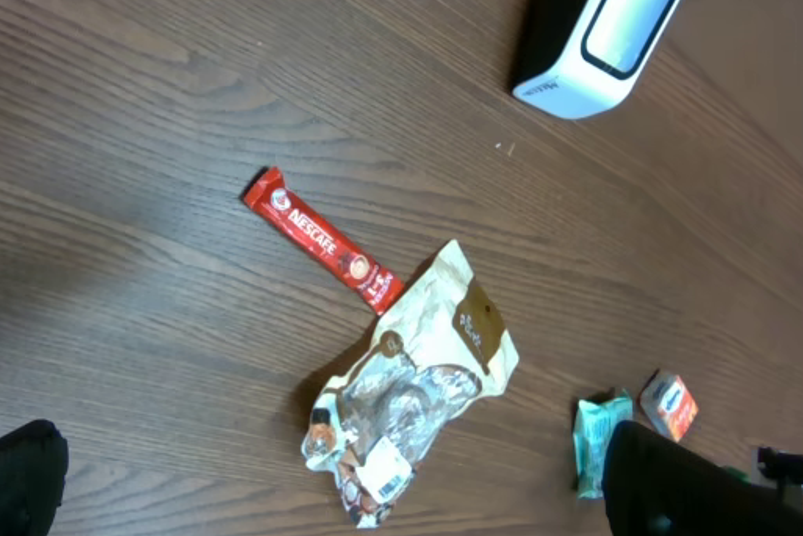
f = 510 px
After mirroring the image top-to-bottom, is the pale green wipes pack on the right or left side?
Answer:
Right.
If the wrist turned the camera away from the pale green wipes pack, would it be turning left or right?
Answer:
Left.
